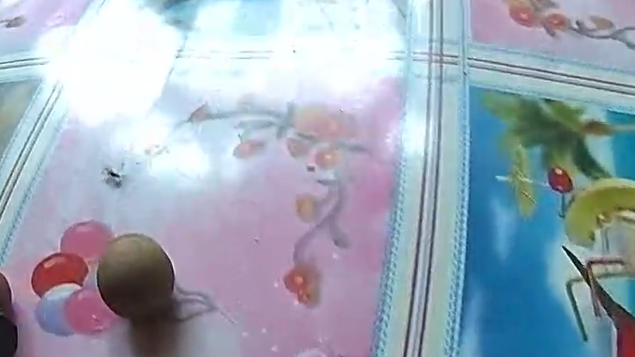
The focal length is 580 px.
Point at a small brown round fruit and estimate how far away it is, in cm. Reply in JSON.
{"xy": [133, 277], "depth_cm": 15.8}
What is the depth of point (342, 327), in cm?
15.7
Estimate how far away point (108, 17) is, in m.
0.24
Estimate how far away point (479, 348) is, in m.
0.14
